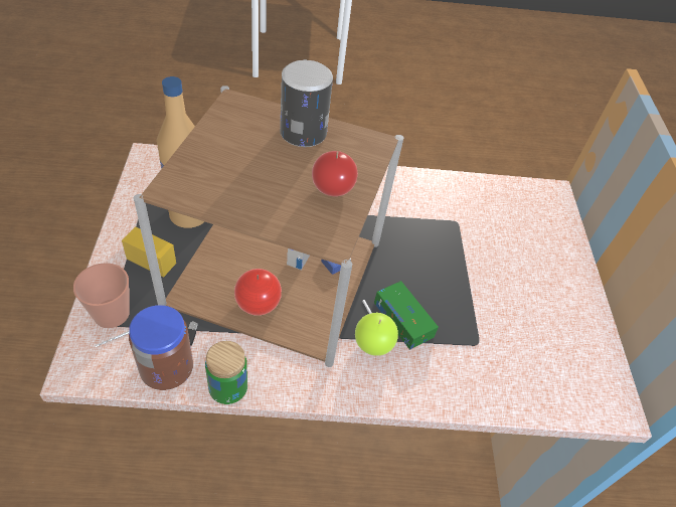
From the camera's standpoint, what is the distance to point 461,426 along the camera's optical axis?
0.954m

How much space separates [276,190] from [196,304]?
0.952 feet

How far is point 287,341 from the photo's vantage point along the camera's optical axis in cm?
99.8

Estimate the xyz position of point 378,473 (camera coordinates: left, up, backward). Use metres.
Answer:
(-0.109, -0.592, -1.615)

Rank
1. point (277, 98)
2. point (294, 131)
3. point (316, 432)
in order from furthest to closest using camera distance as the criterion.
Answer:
point (277, 98) > point (316, 432) > point (294, 131)

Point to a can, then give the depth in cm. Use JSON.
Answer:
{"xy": [305, 103], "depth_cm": 85.6}

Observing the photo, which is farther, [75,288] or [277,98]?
[277,98]

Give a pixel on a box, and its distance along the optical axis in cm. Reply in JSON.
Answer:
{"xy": [405, 314], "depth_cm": 102.2}

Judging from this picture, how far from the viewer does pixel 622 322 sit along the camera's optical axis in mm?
1080

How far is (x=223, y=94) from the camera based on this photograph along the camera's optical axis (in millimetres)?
989

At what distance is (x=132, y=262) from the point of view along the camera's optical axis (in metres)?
1.078

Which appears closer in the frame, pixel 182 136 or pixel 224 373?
pixel 224 373

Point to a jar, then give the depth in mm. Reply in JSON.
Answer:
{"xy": [161, 347], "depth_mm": 840}

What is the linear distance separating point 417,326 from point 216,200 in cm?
40.2

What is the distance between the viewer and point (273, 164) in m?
0.892

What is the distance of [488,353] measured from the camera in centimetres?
103.4

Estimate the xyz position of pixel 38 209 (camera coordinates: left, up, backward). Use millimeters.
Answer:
(1052, 154, -2082)

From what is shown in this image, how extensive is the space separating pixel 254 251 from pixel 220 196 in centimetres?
28.5

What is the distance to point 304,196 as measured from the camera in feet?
2.807

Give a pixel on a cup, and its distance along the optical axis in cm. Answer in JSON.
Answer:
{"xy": [102, 291], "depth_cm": 99.9}

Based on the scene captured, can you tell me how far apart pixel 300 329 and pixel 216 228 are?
0.896ft
